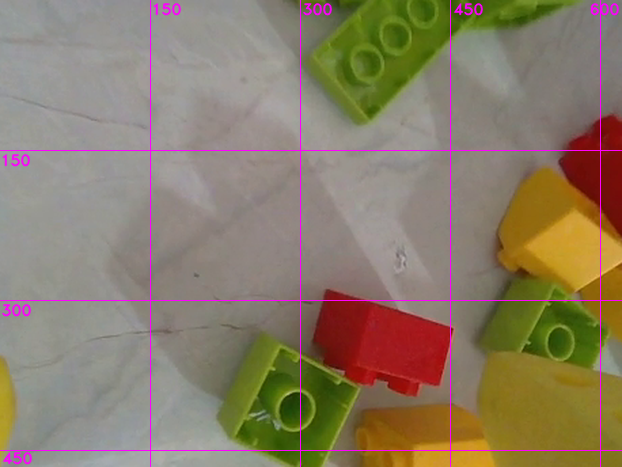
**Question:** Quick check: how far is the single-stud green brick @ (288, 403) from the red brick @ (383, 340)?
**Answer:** 1.4 inches

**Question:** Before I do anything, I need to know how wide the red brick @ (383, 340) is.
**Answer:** 1.0 inches

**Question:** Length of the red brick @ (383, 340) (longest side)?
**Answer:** 1.7 inches

